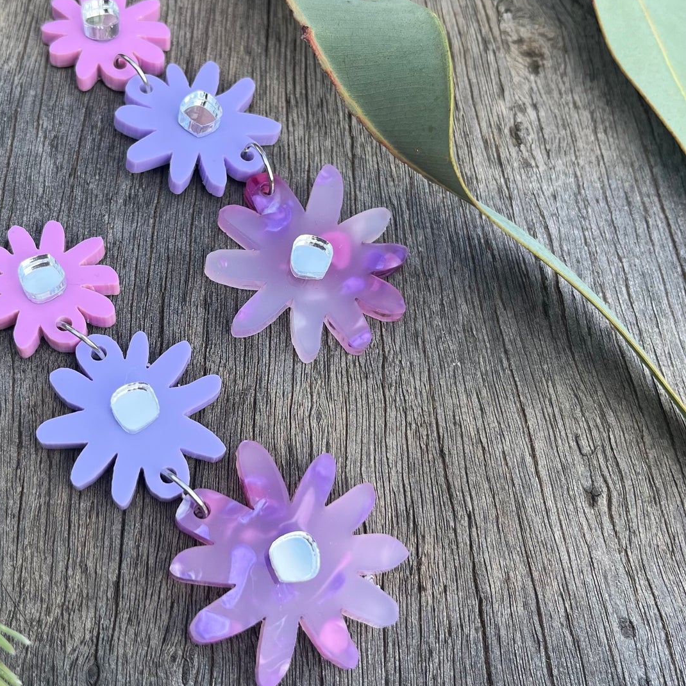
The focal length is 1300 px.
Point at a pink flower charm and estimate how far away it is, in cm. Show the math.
Pixel: (286, 563)
Opposite edges: (186, 498), (384, 626)
Span in the image = sqrt((384 - 186)^2 + (626 - 498)^2) = 236 px
True span: about 3.0 cm
Distance from the camera = focal length * true span / span in the image = 1300 * 3.0 / 236 = 16.5 cm
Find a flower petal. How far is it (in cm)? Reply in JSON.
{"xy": [276, 649], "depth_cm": 16.4}
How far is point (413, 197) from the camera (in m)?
0.200
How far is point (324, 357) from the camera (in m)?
0.186
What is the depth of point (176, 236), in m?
0.193
